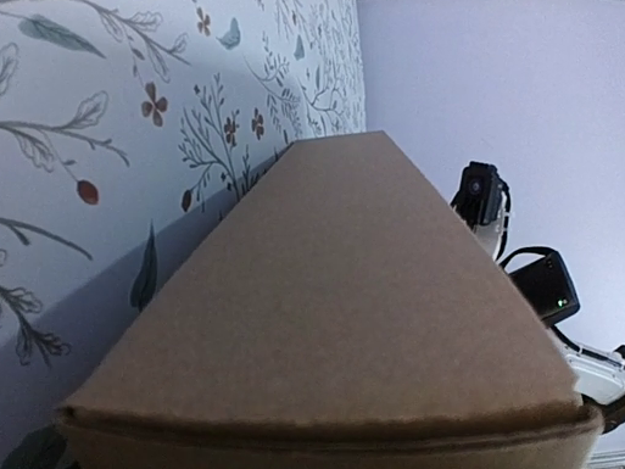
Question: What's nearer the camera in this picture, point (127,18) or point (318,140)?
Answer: Point (127,18), by the look of it.

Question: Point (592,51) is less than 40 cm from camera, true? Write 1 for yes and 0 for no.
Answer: 0

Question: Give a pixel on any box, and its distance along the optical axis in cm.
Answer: (340,323), 6.4 cm

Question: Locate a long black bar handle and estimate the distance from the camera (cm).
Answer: No long black bar handle in view, so I can't say.

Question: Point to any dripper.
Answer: I'd need a view that shows the dripper, and this one doesn't.

